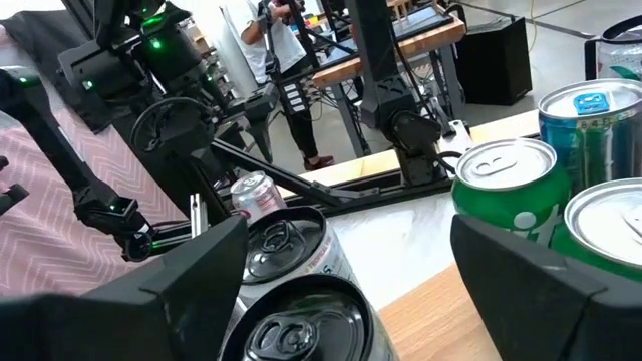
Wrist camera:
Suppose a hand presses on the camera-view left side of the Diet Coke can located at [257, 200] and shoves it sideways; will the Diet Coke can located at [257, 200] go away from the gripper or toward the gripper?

Toward the gripper.

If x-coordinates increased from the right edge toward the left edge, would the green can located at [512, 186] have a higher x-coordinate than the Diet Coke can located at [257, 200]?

No.

